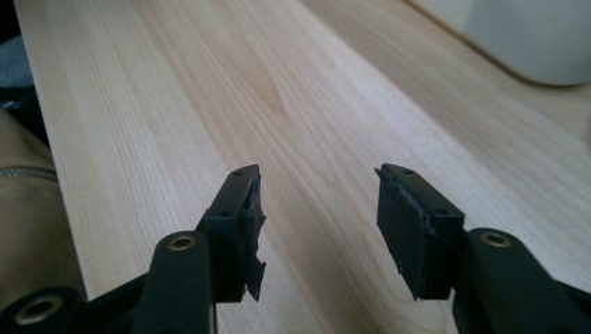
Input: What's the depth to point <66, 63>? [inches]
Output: That's 8.2 inches.
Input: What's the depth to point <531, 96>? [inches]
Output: That's 5.5 inches.
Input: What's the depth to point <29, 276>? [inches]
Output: That's 6.3 inches.
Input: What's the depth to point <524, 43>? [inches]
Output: That's 5.0 inches.
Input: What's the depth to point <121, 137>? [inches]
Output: That's 6.7 inches.
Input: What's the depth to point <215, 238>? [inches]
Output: That's 2.8 inches.
